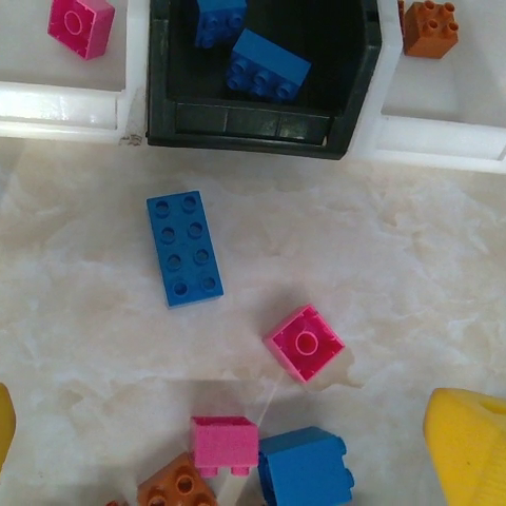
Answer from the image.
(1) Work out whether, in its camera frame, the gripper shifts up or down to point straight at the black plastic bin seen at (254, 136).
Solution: Up
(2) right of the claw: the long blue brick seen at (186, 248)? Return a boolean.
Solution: False
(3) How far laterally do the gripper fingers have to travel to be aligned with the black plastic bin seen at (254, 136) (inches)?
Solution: Right by 0.8 inches
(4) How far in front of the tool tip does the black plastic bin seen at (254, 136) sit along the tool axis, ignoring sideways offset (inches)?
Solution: 7.1 inches
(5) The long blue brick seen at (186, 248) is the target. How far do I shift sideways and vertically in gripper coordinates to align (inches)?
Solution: Left by 0.7 inches, down by 1.1 inches
